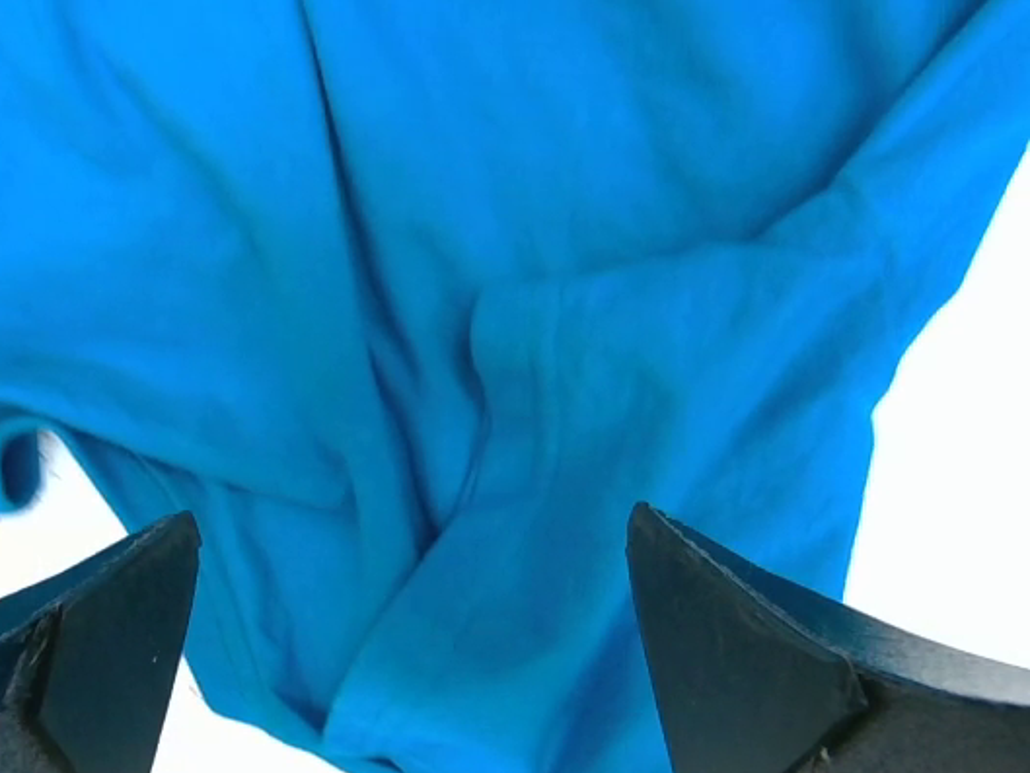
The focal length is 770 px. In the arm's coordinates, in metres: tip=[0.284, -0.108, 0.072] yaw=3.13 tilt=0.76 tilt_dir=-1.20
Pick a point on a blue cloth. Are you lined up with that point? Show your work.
Blue cloth: at (396, 271)
Going straight down, the gripper lands at: (479, 471)
Gap right in the image ≈ -0.021 m
Gap up in the image ≈ 0.051 m
Image right, in the arm's axes = (cos(yaw), sin(yaw)) = (cos(3.13), sin(3.13)) = (-1.000, 0.012)
Image up, in the arm's axes = (-sin(yaw), cos(yaw)) = (-0.012, -1.000)
Move = gap right × image right + gap up × image up = -0.021 × (-1.000, 0.012) + 0.051 × (-0.012, -1.000) = (0.020, -0.051) m
New position = tip + move = (0.284, -0.108) + (0.020, -0.051) = (0.304, -0.159) m
Length of the move = √(0.020² + (-0.051)²) = 0.055 m
Lined up (within 0.02 m)? 0.055 ≥ 0.02, so no
